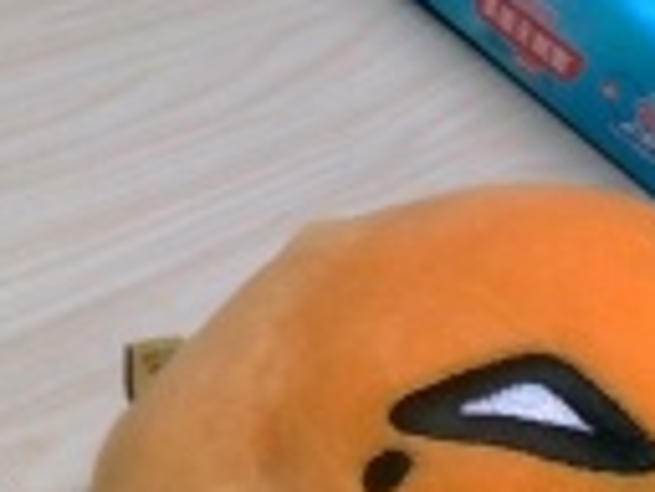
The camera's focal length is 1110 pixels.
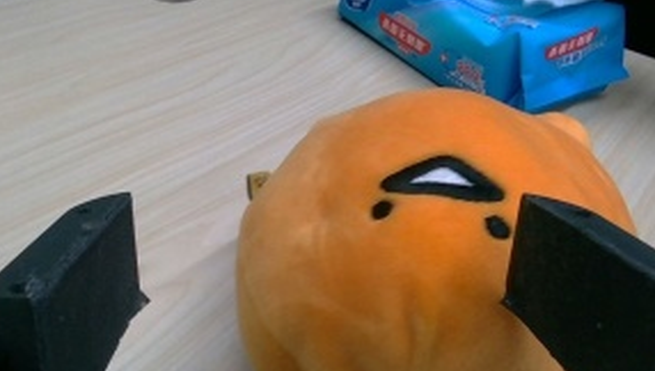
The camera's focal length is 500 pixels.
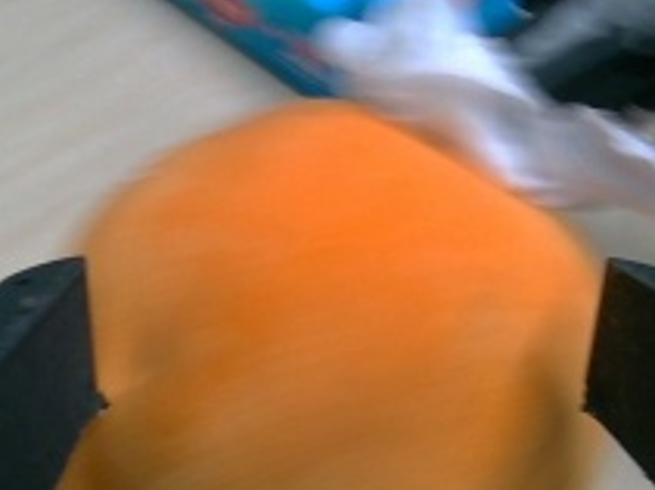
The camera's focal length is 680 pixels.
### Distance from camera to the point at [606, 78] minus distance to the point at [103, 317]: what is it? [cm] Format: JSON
{"estimate_cm": 4.0}

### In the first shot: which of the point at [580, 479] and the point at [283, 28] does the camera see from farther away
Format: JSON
{"estimate": "point at [283, 28]"}

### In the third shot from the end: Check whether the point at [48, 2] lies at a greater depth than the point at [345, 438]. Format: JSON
{"estimate": true}

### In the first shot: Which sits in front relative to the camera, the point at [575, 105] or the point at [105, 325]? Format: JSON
{"estimate": "point at [105, 325]"}

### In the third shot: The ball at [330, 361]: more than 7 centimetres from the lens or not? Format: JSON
{"estimate": true}

